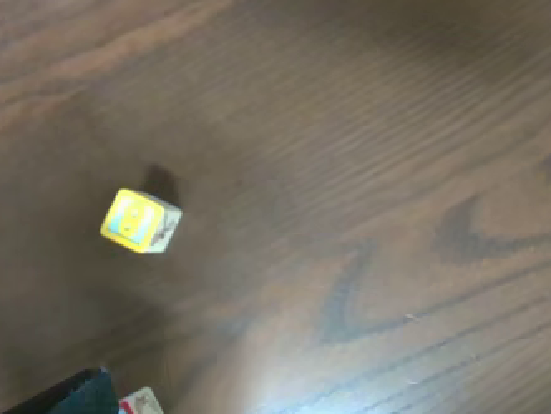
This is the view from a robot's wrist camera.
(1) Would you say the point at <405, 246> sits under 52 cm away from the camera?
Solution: yes
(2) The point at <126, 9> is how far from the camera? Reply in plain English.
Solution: That's 37.7 cm.
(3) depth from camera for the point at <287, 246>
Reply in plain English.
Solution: It's 34.4 cm away.
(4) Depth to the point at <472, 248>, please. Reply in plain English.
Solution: Somewhere near 32.0 cm.
